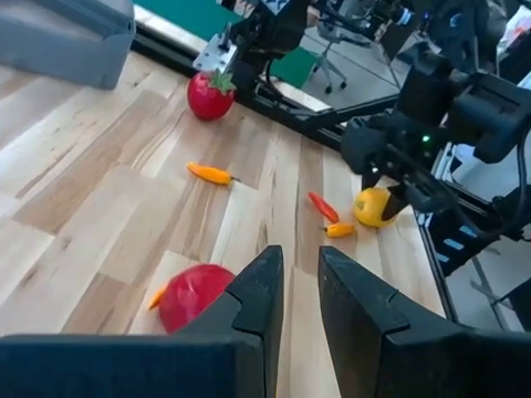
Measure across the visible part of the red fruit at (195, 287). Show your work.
Actual size ≈ 6.0 cm
Endpoints: (160, 319), (218, 266)
Size in pixels = √((218 − 160)² + (319 − 266)²) = 79 px
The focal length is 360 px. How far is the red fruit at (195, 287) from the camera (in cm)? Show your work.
Depth = focal length × actual size / size in pixels = 360 × 6.0 / 79 = 27.3 cm
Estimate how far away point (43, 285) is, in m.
0.270
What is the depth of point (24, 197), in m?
0.313
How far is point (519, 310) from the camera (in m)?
2.006
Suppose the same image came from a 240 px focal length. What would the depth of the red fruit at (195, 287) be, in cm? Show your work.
Depth = focal length × actual size / size in pixels = 240 × 6.0 / 79 = 18.2 cm
